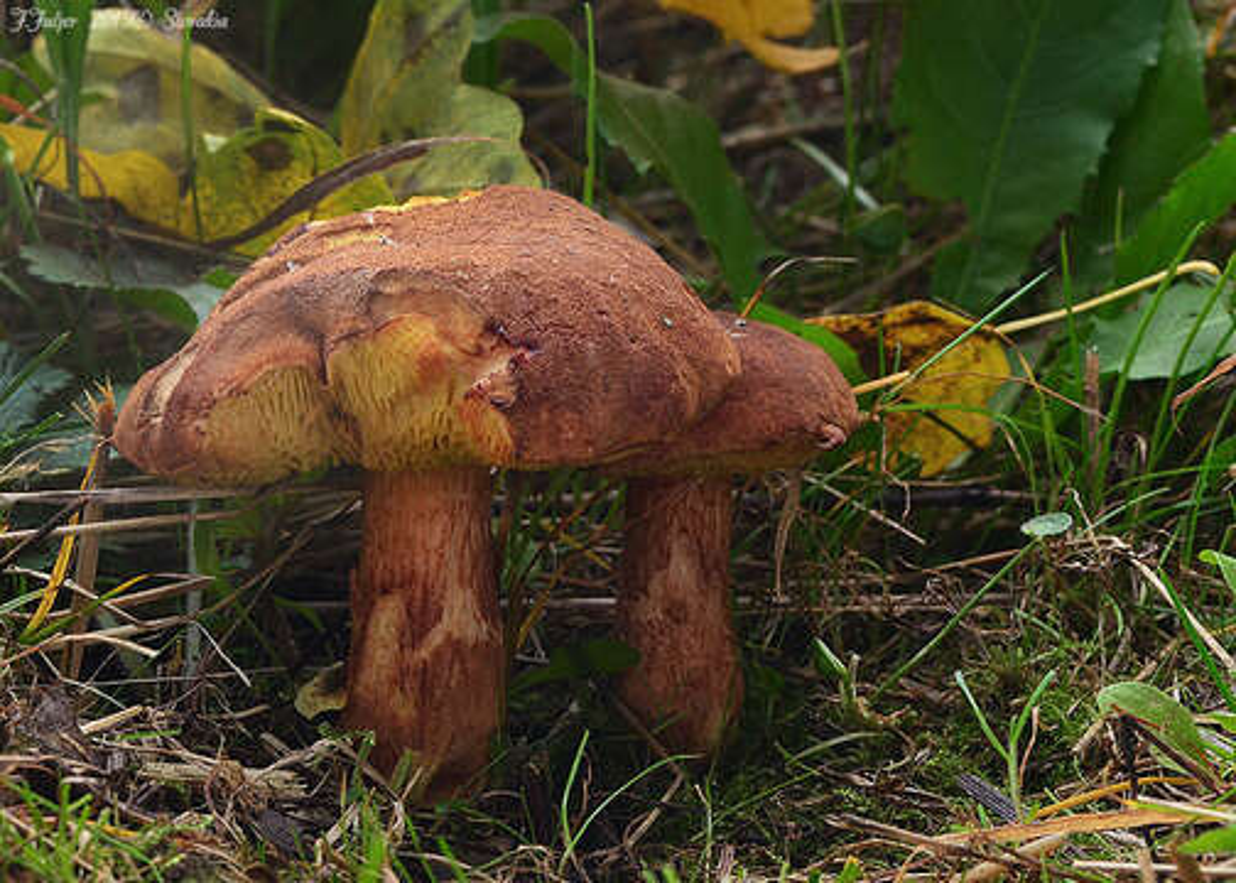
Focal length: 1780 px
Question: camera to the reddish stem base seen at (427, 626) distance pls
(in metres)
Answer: about 0.239 m

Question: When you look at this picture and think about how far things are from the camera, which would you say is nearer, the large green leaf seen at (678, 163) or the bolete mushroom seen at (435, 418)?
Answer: the bolete mushroom

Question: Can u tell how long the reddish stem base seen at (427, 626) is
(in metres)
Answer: about 0.044 m

